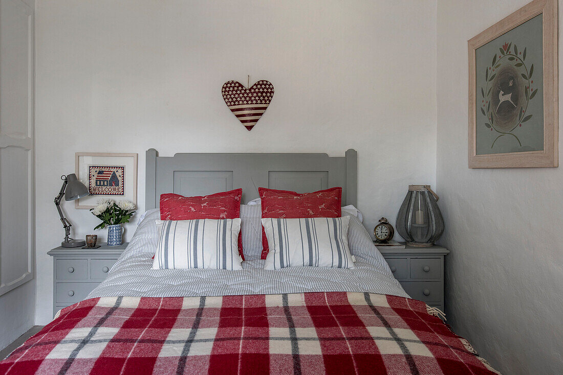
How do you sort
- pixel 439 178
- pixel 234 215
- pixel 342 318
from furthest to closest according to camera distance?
pixel 439 178 > pixel 234 215 > pixel 342 318

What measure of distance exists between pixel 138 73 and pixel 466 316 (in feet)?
9.24

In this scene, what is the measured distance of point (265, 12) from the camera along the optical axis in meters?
2.87

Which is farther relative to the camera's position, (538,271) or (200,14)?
(200,14)

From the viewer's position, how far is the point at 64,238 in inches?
108

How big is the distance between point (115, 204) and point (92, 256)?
0.39m

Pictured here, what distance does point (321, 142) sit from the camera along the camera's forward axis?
2.92m

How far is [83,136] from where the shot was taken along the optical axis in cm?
284

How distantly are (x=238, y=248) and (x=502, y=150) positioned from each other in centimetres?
157

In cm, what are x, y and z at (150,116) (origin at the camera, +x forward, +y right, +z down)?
(286, -96, -52)

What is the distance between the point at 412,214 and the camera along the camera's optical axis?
8.94 feet

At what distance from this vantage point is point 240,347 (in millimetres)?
1182

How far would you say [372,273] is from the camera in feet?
6.66

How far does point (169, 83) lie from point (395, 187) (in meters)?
1.87

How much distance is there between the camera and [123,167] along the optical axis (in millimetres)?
2859

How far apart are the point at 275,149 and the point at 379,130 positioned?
0.80m

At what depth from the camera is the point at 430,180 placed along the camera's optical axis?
9.71 ft

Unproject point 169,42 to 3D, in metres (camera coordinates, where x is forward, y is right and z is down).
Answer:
(2.85, -0.82, -1.06)

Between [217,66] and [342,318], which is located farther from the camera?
[217,66]

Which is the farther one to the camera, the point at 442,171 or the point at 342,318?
the point at 442,171

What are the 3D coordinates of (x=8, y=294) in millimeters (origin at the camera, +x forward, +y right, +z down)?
(2568, -1807, 706)

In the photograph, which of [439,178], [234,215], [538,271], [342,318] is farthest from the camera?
[439,178]

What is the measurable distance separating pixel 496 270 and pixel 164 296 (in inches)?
70.7
